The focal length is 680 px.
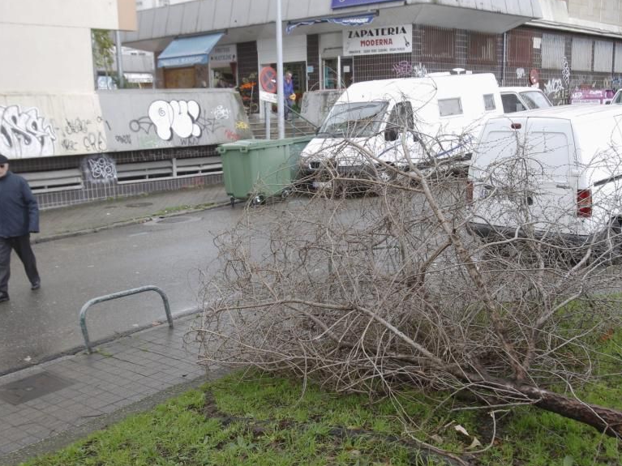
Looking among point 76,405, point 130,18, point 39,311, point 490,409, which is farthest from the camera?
point 130,18

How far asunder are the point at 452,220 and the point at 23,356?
4.27m

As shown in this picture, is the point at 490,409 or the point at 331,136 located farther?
the point at 331,136

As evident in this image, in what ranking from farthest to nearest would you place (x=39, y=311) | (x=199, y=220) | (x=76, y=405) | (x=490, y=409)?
(x=199, y=220), (x=39, y=311), (x=76, y=405), (x=490, y=409)

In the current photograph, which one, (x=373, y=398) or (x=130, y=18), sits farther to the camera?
(x=130, y=18)

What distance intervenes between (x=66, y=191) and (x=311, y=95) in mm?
9029

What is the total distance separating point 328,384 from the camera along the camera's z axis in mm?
4799

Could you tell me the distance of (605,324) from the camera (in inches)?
194

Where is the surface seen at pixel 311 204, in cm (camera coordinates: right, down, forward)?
(1, -21, 510)

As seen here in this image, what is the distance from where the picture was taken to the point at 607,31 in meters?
31.3

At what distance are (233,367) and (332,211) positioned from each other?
1.42 metres

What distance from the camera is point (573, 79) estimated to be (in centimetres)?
3015

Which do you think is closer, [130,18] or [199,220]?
[199,220]

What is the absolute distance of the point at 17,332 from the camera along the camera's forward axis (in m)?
7.08

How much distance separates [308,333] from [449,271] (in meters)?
1.10

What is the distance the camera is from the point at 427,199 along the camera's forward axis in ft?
14.7

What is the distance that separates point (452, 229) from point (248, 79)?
78.7 ft

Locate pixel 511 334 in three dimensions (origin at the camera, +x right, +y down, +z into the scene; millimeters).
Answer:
(1336, 676, 4556)

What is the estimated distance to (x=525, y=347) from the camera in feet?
14.7

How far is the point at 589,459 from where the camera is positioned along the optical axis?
3.77 m

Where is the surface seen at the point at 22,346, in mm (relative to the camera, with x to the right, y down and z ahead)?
(-2854, 1122, 6662)

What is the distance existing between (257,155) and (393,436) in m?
10.6

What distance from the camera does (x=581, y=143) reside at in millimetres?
7817
